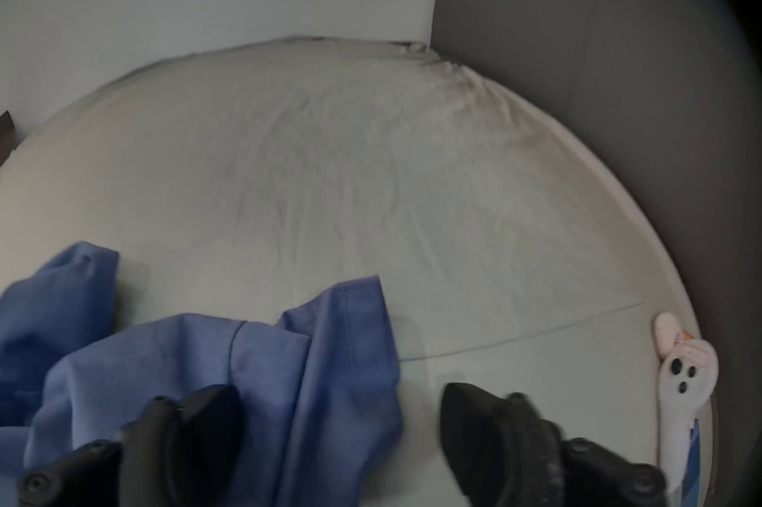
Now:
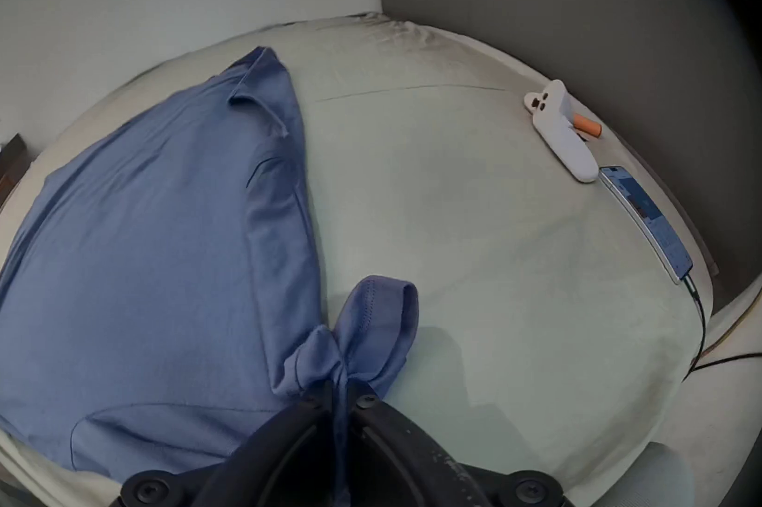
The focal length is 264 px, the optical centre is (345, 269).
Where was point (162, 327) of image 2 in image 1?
out of view
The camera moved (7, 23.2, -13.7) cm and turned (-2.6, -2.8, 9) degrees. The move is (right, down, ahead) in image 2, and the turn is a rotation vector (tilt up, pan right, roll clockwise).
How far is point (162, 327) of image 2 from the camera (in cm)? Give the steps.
In image 1: out of view, so can't triangulate
Estimated depth ≈ 15.0 cm
